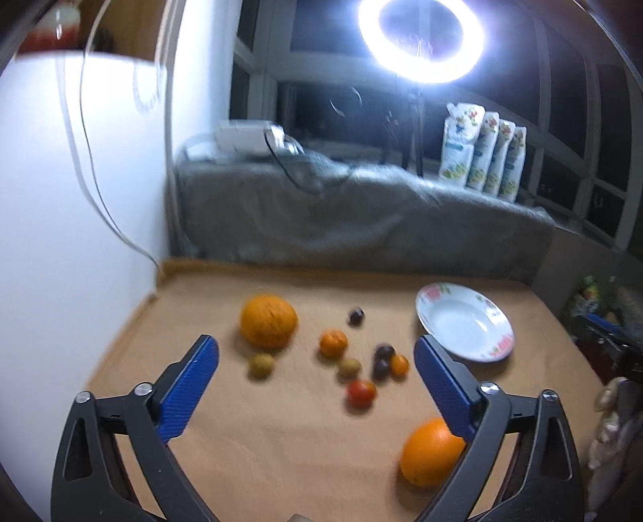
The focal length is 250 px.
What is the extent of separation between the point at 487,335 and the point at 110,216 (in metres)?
0.585

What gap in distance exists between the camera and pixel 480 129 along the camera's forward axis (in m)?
0.478

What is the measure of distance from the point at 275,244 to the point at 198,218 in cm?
14.8

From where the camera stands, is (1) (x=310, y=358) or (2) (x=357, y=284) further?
(2) (x=357, y=284)

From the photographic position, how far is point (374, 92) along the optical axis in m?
0.910

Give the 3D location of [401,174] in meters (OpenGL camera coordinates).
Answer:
(0.142, 0.154, -0.376)

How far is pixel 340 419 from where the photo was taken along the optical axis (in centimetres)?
22.2

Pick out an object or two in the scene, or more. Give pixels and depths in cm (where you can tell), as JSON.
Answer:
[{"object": "white wall", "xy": [60, 240]}, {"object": "big rough orange", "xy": [268, 320], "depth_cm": 28.4}, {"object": "smooth orange", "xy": [430, 451], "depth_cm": 14.3}, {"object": "red tomato", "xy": [360, 393], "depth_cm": 22.9}, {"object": "tan cloth", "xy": [281, 441], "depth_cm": 19.4}, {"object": "ring light", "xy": [422, 36]}]

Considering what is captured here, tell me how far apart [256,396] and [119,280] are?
0.247 metres

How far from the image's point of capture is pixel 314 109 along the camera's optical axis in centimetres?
97.7

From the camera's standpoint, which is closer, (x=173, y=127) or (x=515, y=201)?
(x=173, y=127)

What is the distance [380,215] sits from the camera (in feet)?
1.260

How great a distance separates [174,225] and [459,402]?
467 mm

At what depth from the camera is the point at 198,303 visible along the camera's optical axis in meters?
0.354

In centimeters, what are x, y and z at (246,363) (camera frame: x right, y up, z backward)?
(-8.5, -11.8, -27.6)

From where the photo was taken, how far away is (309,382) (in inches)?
10.40

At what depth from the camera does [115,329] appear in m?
0.253

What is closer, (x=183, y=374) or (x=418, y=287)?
(x=183, y=374)
